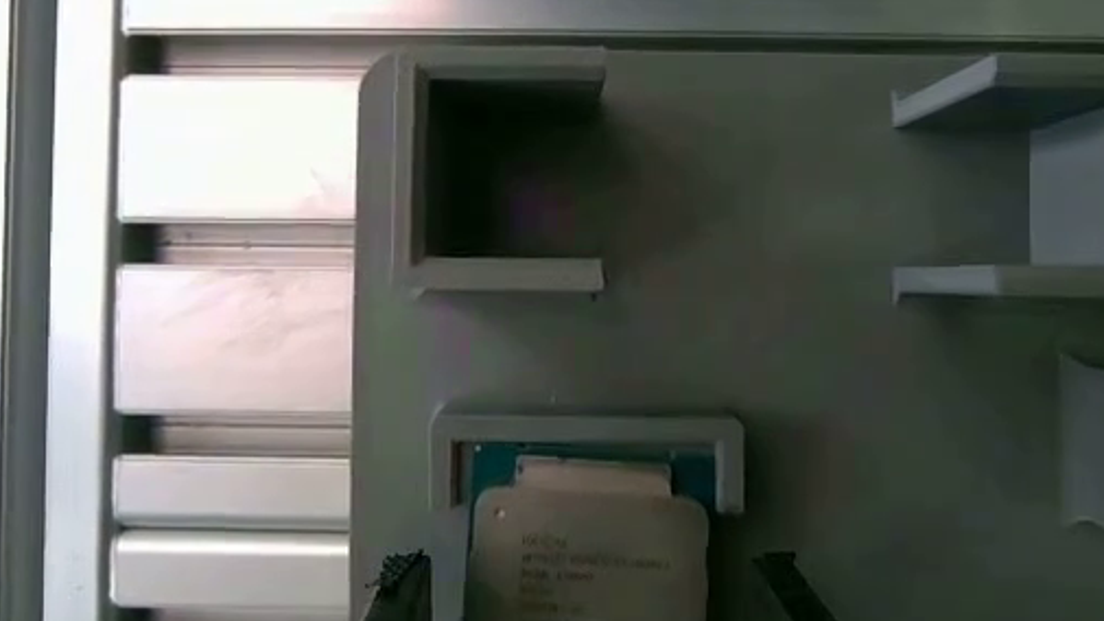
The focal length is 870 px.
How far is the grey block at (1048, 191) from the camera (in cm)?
13.8
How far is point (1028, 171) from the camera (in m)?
0.173
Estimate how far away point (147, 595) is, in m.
0.179
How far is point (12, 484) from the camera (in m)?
0.181
